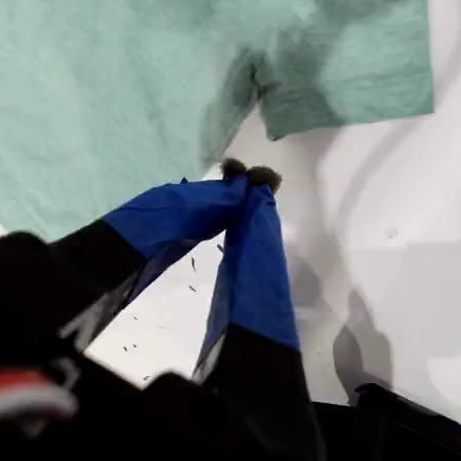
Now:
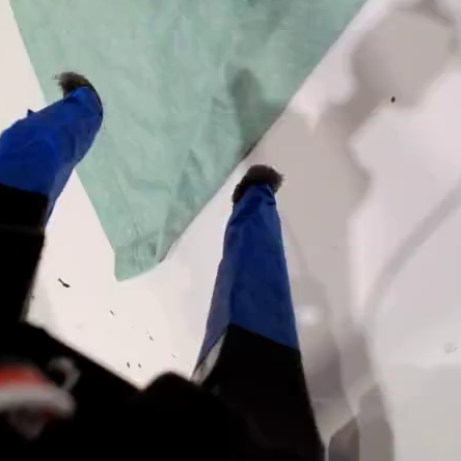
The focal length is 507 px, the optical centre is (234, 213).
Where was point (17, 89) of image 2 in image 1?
out of view
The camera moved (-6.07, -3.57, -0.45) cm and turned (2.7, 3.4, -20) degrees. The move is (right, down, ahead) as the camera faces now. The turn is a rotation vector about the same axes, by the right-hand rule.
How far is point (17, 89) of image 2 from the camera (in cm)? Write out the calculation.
In image 1: out of view, so can't triangulate
Depth ≈ 38.0 cm
